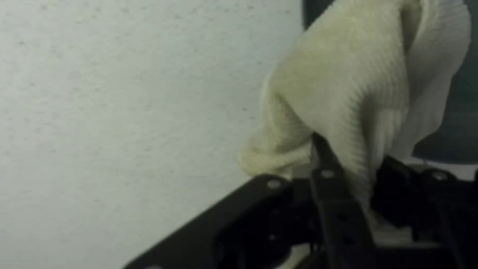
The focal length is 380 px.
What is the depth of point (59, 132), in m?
0.34
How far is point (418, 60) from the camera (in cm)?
16.2
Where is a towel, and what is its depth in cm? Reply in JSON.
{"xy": [355, 89], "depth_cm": 15.2}
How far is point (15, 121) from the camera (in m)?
0.33
